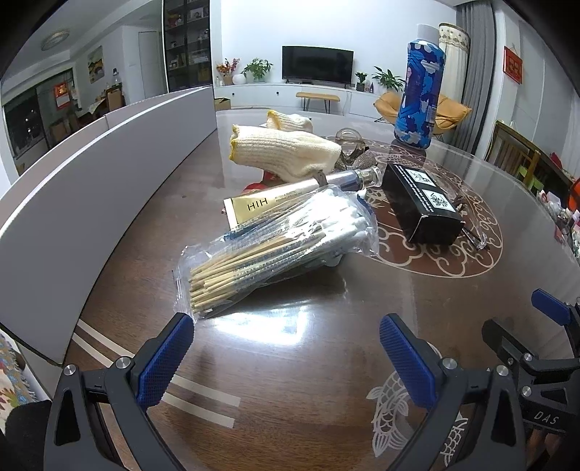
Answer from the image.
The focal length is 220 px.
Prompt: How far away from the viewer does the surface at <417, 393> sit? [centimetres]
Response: About 6.0 cm.

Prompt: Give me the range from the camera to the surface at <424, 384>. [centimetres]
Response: About 5.8 cm.

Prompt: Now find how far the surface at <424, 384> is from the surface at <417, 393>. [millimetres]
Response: About 6 mm.

